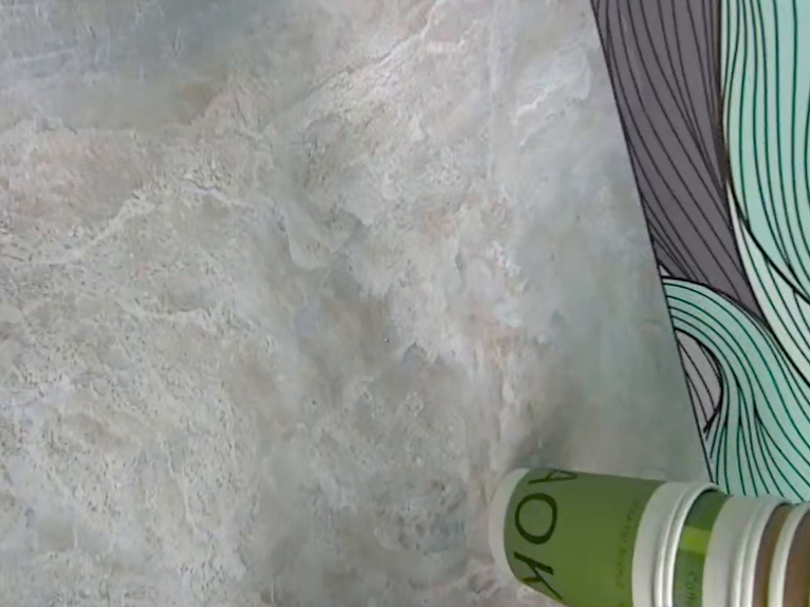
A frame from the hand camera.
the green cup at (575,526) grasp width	9.2 centimeters
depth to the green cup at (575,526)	39.5 centimeters
